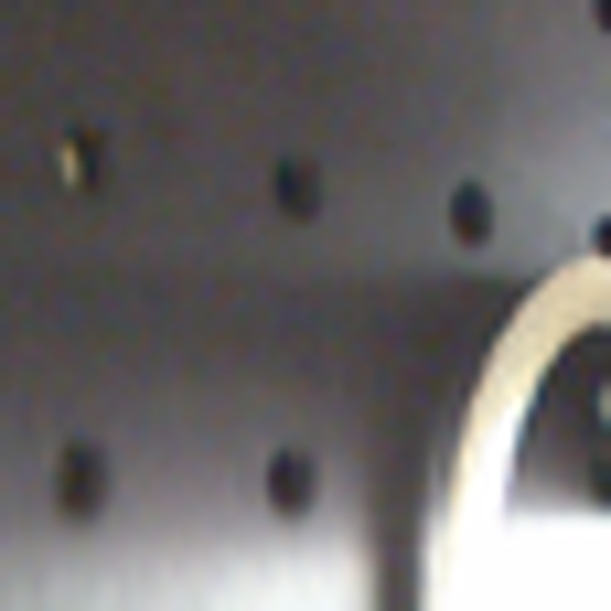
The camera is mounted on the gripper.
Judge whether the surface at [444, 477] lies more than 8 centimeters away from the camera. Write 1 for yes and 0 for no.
1
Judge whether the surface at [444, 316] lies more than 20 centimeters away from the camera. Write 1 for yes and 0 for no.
0
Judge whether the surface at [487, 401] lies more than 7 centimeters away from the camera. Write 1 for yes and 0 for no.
1
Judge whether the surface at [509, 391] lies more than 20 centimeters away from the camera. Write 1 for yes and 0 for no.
0
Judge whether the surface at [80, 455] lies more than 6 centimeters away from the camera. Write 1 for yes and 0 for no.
1
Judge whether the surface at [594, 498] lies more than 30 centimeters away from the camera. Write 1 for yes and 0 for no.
0
